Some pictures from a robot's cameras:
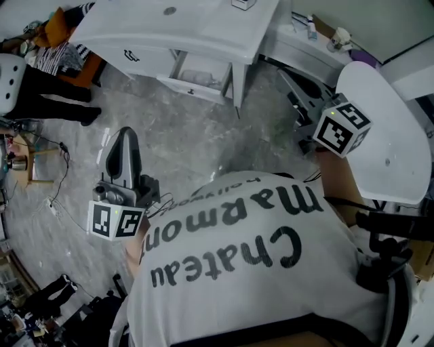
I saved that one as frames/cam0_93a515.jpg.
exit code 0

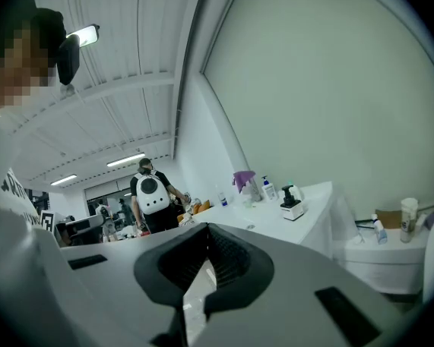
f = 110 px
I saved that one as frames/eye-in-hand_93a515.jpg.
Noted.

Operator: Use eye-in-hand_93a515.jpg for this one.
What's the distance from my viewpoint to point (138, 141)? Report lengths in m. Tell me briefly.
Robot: The depth is 2.76 m.
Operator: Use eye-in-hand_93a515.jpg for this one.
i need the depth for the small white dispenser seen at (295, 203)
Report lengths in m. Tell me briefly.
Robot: I'd say 0.41 m.
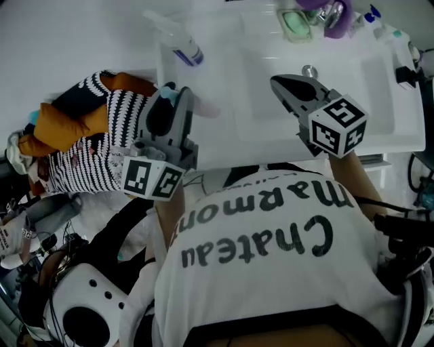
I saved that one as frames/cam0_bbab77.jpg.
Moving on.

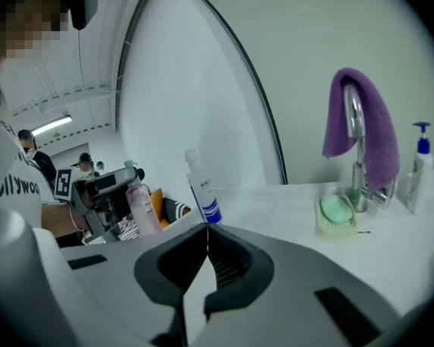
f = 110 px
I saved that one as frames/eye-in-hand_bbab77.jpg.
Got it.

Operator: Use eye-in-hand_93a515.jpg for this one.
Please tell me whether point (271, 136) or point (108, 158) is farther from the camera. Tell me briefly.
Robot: Looks like point (108, 158).
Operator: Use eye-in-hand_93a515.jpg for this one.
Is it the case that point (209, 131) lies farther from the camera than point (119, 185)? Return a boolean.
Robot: False
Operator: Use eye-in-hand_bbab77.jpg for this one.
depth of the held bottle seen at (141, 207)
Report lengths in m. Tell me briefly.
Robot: 0.18 m, roughly.
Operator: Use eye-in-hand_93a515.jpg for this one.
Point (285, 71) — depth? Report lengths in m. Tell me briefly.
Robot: Close to 0.56 m.
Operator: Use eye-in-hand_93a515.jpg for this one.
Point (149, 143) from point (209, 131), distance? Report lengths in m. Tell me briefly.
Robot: ~2.41 m
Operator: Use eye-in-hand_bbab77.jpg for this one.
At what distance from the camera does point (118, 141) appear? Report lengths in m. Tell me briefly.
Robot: It's about 2.47 m away.
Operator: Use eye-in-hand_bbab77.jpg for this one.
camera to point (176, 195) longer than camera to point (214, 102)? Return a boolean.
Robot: True
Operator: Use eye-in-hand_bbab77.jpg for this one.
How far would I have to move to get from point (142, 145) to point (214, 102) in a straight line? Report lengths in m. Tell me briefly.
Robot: Around 1.16 m, point to point.
